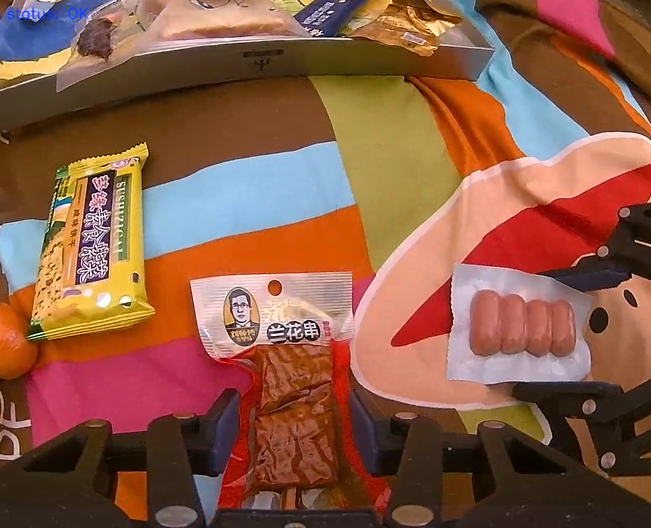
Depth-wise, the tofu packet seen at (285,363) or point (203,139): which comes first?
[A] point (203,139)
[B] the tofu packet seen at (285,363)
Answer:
B
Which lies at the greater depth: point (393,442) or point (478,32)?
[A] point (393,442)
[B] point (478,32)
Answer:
B
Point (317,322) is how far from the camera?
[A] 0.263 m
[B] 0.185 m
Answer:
B
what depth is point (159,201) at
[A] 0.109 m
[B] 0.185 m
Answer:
B
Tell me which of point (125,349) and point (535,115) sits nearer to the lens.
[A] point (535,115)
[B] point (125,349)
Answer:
B
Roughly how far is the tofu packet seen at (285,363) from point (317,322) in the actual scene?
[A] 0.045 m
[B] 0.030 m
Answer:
B
